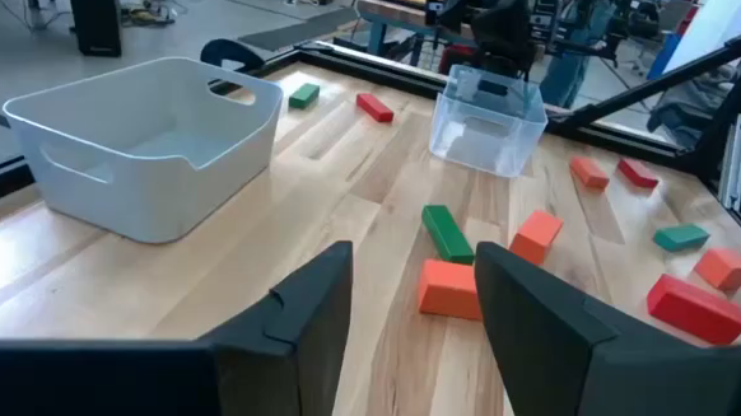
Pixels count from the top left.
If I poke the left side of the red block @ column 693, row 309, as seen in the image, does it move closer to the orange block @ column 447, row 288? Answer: No.
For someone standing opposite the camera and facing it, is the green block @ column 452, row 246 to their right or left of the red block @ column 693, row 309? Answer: Right.
